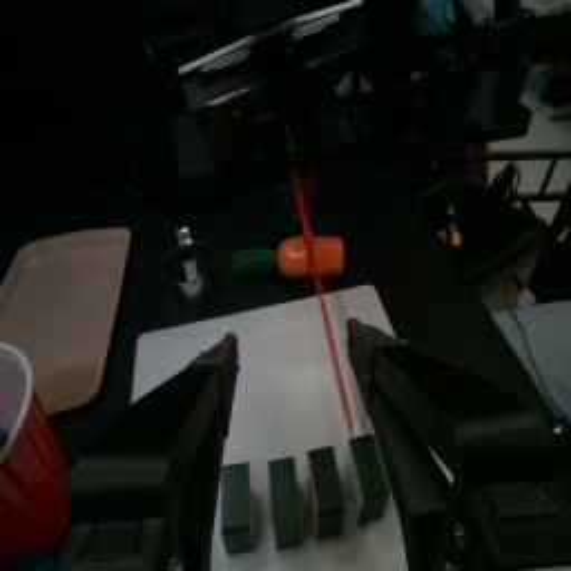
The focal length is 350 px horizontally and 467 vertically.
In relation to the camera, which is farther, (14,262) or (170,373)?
(14,262)

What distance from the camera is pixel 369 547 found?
247mm

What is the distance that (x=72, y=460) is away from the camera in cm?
30.1

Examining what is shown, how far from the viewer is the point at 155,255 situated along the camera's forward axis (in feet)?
1.511

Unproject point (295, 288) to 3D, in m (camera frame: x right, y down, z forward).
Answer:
(0.010, 0.002, 0.405)

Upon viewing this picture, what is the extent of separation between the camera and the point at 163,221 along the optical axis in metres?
0.506

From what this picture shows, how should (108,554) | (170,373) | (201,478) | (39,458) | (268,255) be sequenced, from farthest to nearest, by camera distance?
(268,255) → (170,373) → (39,458) → (201,478) → (108,554)

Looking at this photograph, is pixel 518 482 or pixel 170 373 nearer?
pixel 518 482

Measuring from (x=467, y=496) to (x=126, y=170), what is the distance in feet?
2.136

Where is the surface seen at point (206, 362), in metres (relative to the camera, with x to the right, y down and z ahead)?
(-0.026, 0.018, 0.111)

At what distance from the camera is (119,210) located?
531 millimetres

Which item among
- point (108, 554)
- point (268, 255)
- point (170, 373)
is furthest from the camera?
point (268, 255)

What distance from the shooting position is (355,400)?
1.037 feet

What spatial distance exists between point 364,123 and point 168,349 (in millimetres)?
466

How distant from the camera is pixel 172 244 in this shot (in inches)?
18.63

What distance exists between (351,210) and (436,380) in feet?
1.364

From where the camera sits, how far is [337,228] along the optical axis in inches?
18.42

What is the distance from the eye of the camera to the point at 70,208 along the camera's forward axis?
543 millimetres

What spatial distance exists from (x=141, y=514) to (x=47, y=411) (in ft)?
1.092

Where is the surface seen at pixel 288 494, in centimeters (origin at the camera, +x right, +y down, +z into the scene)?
(0.1, 10.7, 23.7)

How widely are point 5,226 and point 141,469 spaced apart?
621 millimetres

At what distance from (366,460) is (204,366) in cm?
18.1

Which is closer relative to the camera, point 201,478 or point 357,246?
point 201,478
